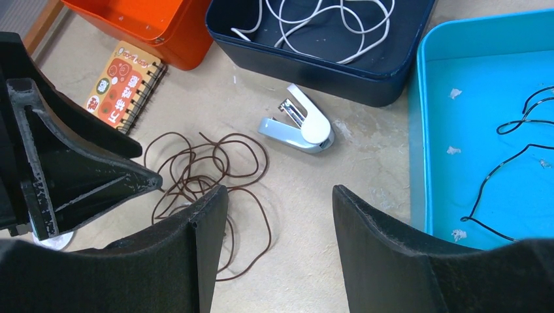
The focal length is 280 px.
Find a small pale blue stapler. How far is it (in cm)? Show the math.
Pixel: (310, 138)
Edge pixels: (287, 144), (316, 107)
Span in the image = √((316 - 287)² + (144 - 107)²) = 47 px
Physical span ≈ 4.1 cm
Distance from the camera = focal length · physical span / span in the image = 280 · 4.1 / 47 = 24.4 cm
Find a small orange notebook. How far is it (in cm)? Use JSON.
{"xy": [131, 75], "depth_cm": 33.4}
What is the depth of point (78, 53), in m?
0.386
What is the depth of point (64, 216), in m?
0.185
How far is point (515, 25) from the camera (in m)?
0.194
